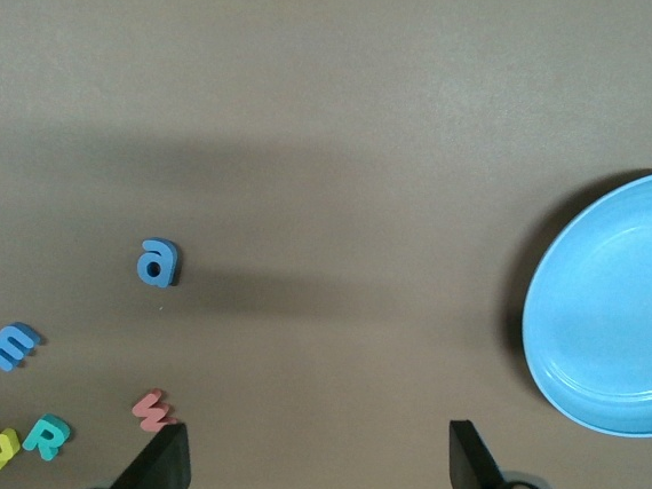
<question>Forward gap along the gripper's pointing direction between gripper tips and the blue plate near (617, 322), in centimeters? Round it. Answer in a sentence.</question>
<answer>To be level with the blue plate near (617, 322), the gripper must still advance 16 centimeters.</answer>
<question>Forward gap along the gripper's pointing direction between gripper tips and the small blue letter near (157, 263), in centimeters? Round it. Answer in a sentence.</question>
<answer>To be level with the small blue letter near (157, 263), the gripper must still advance 16 centimeters.</answer>
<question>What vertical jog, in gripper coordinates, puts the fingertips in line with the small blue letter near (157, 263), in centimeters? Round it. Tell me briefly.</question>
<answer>Shift 4 centimeters up.</answer>
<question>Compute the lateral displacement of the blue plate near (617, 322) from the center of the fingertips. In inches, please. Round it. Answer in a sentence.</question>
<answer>The lateral move that lines the hand up with the blue plate near (617, 322) is 8 inches to the right.</answer>
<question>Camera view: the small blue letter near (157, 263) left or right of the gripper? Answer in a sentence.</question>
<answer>To center on the small blue letter near (157, 263), the arm must translate left.</answer>
